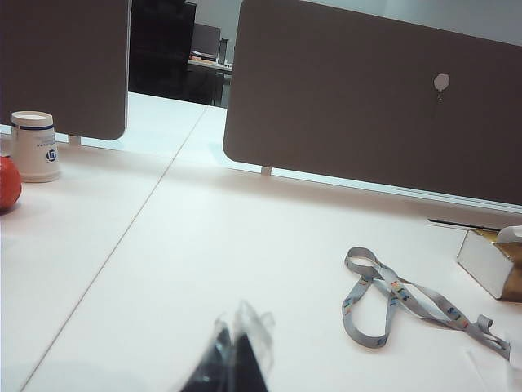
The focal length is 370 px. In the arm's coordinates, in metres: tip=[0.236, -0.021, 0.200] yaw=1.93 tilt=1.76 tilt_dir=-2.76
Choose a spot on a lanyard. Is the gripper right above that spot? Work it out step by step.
Lanyard: pixel (391, 300)
Spot straight below the gripper: below the picture
Gap right in the picture ≈ 0.181 m
Gap up in the picture ≈ 0.308 m
Picture right, in the arm's axes = (cos(yaw), sin(yaw)) = (cos(1.93), sin(1.93)) = (-0.352, 0.936)
Picture up, in the arm's axes = (-sin(yaw), cos(yaw)) = (-0.936, -0.352)
Move = gap right × picture right + gap up × picture up = 0.181 × (-0.352, 0.936) + 0.308 × (-0.936, -0.352) = (-0.352, 0.061) m
New position = tip + move = (0.236, -0.021) + (-0.352, 0.061) = (-0.116, 0.040) m
Distance to move = √((-0.352)² + 0.061²) = 0.357 m
Lined up (within 0.02 m)? 0.357 ≥ 0.02, so no
